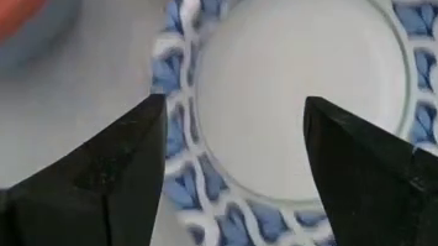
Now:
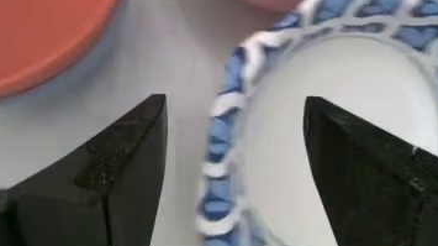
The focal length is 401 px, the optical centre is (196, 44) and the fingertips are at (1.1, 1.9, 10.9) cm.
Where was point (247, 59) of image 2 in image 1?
[183, 0]
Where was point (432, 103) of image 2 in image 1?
[392, 40]
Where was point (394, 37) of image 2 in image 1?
out of view
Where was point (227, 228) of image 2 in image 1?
[178, 168]
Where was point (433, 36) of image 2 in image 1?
out of view
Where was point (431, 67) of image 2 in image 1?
[385, 3]
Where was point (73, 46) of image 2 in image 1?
out of view
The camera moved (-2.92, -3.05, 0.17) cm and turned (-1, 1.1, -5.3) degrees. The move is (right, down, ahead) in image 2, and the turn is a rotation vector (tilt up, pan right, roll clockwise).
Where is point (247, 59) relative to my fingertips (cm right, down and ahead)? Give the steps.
Match in image 1: (183, 0)
Lens distortion: small
Without the rotation = (183, 0) rotated by (1, -1.1, 5.3) degrees = (180, -8)
Parallax in x = 180 - 247 = -67 px
Pixels from centre = 180 - 196 = -16 px
Depth = (focal length × move right - pixels from centre × move ahead) / parallax = (401 × (-2.92) - (-16) × 0.17) / (-67) = (-1170.92 - (-2.72)) / (-67) = -1168.2 / (-67) = 17.4 cm
Right of the camera = (x - centre x) × depth / focal length = (247 - 196) × 17.4 / 401 = 2.2 cm
Down from the camera = (y - centre y) × depth / focal length = (59 - 44) × 17.4 / 401 = 0.7 cm
Offset = (right, down, depth) - fingertips = (2.2, 0.7, 17.4) - (1.1, 1.9, 10.9) = (1.1, -1.2, 6.5) cm
Between the fingers? no
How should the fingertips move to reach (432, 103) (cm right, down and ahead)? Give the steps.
Match in image 1: (392, 40)
Lens distortion: small
Without the rotation = (392, 40) rotated by (1, -1.1, 5.3) degrees = (382, 51)
Parallax in y = 51 - 103 = -52 px
Pixels from centre = 51 - 44 = 7 px
Depth = (focal length × move down - pixels from centre × move ahead) / parallax = (401 × (-3.05) - 7 × 0.17) / (-52) = (-1223.05 - 1.19) / (-52) = -1224.24 / (-52) = 23.5 cm
Right of the camera ≈ 14.0 cm
Down from the camera ≈ 3.5 cm
Offset = (right, down, depth) - fingertips = (14.0, 3.5, 23.5) - (1.1, 1.9, 10.9) = (12.9, 1.6, 12.6) cm
Between the fingers? no
